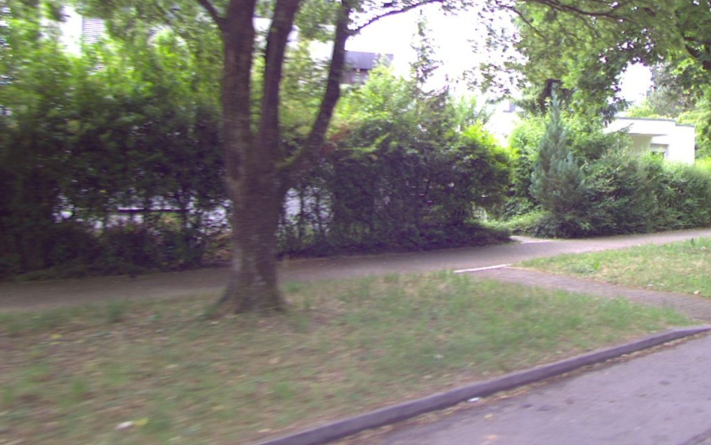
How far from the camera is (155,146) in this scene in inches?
402

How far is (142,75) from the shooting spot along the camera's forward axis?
10097mm

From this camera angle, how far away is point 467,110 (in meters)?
16.6

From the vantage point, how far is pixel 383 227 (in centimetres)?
1290

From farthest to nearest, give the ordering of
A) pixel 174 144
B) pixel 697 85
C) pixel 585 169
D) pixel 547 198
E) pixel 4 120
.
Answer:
pixel 585 169
pixel 547 198
pixel 697 85
pixel 174 144
pixel 4 120

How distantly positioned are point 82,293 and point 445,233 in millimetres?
7615

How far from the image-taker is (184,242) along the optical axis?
10814 millimetres

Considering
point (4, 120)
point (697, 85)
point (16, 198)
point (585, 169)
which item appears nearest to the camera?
point (4, 120)

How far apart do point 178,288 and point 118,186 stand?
2160 mm

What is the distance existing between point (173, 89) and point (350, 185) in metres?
3.47

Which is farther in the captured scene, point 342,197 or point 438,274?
point 342,197

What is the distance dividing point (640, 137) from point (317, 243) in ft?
74.9

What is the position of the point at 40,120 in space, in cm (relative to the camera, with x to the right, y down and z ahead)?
(-426, -135, 942)

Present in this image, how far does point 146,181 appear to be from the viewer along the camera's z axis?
1014cm

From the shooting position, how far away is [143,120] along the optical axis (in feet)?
32.8

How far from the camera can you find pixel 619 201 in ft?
57.5

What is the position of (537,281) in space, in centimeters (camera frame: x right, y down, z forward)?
(261, 81, 939)

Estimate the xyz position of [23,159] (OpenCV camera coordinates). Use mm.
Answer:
(-4417, -832, 9335)

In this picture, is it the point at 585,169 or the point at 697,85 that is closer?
the point at 697,85

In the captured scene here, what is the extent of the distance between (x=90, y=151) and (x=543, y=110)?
13549 mm

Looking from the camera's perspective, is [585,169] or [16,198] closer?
[16,198]

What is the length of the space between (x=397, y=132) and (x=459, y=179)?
2344 mm

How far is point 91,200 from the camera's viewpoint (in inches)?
402
